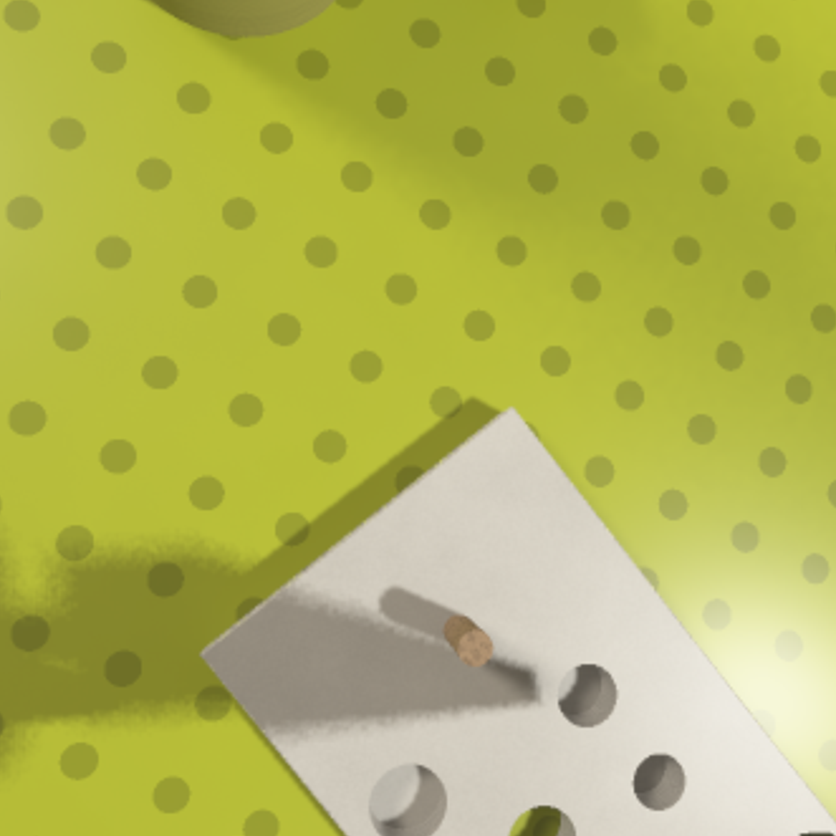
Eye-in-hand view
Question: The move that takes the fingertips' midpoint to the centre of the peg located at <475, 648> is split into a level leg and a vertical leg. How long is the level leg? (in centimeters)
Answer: approximately 2.8 centimetres

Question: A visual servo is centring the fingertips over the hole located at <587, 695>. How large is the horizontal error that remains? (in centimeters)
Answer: approximately 2.7 centimetres

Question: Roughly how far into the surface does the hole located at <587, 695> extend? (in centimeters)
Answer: approximately 1.0 centimetres

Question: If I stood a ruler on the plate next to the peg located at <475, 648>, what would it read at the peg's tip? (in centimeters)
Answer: approximately 2.1 centimetres

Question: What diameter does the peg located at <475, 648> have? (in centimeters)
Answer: approximately 0.7 centimetres

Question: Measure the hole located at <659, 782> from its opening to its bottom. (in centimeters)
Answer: approximately 1.1 centimetres

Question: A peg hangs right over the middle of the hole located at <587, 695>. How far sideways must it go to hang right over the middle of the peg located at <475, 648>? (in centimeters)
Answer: approximately 3.2 centimetres

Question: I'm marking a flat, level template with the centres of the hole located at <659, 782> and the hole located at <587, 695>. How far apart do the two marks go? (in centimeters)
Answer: approximately 2.5 centimetres

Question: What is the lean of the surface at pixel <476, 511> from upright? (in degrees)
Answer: approximately 90 degrees

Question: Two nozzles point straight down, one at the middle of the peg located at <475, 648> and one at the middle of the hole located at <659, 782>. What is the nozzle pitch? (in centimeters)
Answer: approximately 5.6 centimetres

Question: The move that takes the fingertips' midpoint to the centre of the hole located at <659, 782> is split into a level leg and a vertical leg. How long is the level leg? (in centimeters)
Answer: approximately 4.1 centimetres

